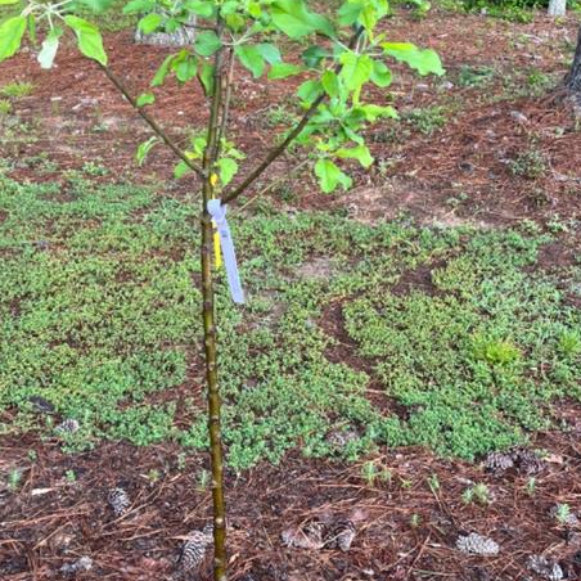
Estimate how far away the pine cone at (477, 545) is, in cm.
212.2
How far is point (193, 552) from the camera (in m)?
2.092
